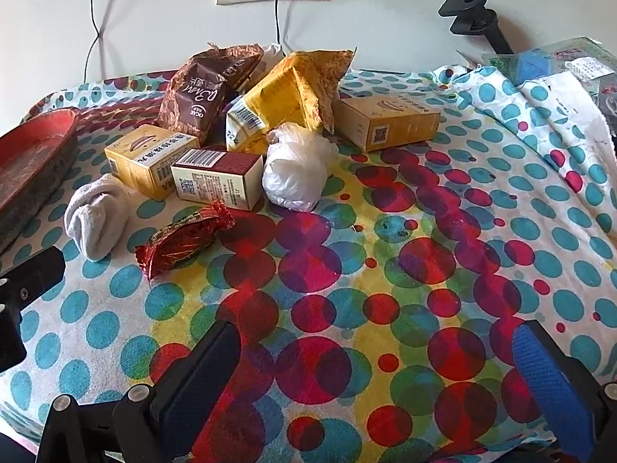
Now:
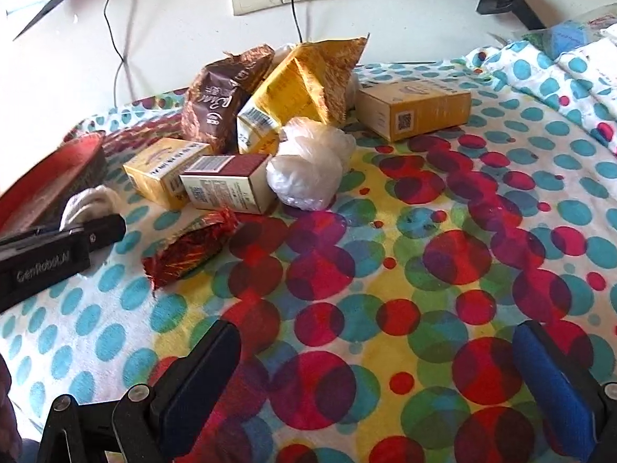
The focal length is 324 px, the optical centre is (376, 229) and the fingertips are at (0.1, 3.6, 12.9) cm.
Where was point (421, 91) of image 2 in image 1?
[396, 107]
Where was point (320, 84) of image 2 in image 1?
[314, 95]
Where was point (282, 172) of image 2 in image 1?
[279, 176]
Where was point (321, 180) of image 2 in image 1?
[311, 184]
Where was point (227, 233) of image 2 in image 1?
[222, 228]
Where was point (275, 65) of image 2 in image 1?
[265, 67]
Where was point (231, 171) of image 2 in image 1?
[225, 168]
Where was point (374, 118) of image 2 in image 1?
[352, 128]
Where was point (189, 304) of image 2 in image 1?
[186, 293]
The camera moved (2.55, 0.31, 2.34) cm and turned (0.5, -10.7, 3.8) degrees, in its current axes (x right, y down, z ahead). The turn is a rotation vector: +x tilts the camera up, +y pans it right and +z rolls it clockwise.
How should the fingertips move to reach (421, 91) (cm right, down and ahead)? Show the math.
Same point in image 1: (396, 107)
Lens distortion: too large to triangulate
Estimated depth ≈ 24.8 cm
Right of the camera ≈ 3.7 cm
Down from the camera ≈ -11.4 cm
Offset = (right, down, depth) - fingertips = (3.7, -11.4, 24.8) - (0.1, 3.6, 12.9) = (3.6, -15.0, 11.9) cm
If I closed now, would that point be between the fingertips? no
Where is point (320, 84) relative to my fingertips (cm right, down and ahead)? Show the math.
Same point in image 1: (314, 95)
Lens distortion: noticeable, but triangulation still works here
Corrected for the turn = (314, 95) rotated by (-0.5, 10.7, -3.8) degrees = (367, 103)
Disparity in x = 367 - 320 = 47 px
Pixels from centre = 367 - 376 = -9 px
Depth = (focal length * move right - pixels from centre * move ahead) / disparity = (324 * 2.55 - (-9) * 2.34) / 47 = (826.2 - (-21.06)) / 47 = 847.26 / 47 = 18.0 cm
Right of the camera ≈ -3.4 cm
Down from the camera ≈ -8.8 cm
Offset = (right, down, depth) - fingertips = (-3.4, -8.8, 18.0) - (0.1, 3.6, 12.9) = (-3.5, -12.4, 5.1) cm
If I closed now, would that point be between the fingertips? no
